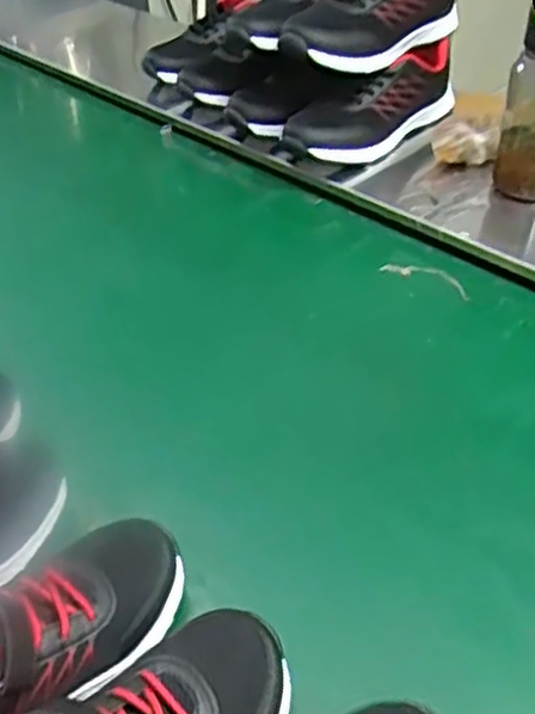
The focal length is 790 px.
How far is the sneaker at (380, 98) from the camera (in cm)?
93.0
